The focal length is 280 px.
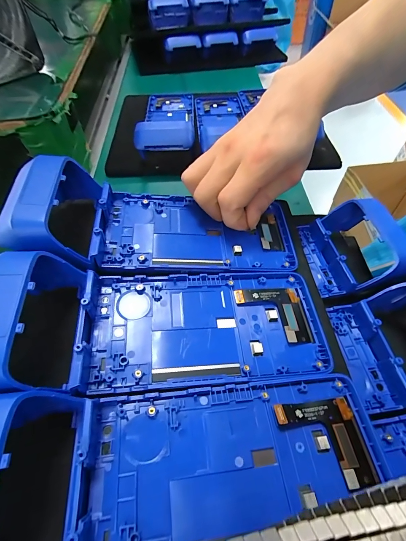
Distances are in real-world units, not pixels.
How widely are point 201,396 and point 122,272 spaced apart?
0.341 ft

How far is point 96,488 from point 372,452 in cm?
15.5

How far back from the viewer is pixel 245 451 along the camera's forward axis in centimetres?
16.2

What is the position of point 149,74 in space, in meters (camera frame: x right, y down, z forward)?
(-0.123, -0.446, 0.624)

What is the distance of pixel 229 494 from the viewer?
0.15 meters

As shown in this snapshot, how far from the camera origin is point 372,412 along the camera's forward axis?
19.8 cm

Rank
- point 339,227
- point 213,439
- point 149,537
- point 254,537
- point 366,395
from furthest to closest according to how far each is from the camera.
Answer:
point 339,227
point 366,395
point 213,439
point 149,537
point 254,537

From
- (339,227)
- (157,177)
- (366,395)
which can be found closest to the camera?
(366,395)

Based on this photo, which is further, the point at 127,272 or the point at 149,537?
the point at 127,272

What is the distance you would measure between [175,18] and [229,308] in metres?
0.73

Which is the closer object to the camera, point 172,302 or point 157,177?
point 172,302

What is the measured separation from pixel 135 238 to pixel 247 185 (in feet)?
0.33

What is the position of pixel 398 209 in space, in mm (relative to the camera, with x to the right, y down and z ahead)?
(818, -259, 1183)

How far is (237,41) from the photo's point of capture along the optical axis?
61.6cm

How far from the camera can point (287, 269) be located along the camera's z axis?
0.771 feet

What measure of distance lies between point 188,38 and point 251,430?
73.5 centimetres

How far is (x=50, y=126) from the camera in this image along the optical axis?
0.31m

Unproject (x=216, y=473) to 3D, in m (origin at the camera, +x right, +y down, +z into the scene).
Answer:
(0.007, 0.110, 0.156)

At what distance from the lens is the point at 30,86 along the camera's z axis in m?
0.35

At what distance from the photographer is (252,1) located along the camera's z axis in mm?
616

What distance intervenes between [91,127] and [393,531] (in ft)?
1.91

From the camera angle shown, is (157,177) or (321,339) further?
(157,177)

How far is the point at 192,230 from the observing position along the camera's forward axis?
0.815ft
